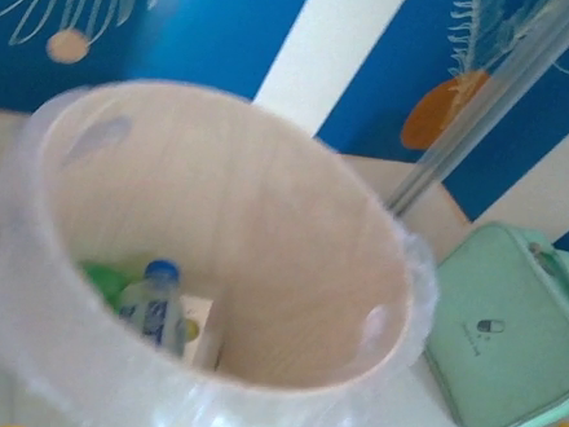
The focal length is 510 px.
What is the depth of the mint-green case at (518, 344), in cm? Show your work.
Actual span ~ 25.8 cm
Edges: (464, 241), (557, 418)
Span in pixels = sqrt((557 - 464)**2 + (418 - 241)**2) = 200 px
Depth = focal length * actual span / span in pixels = 510 * 25.8 / 200 = 65.8 cm
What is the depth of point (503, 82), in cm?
77.8
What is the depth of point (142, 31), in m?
0.510
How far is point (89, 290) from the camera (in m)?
0.237
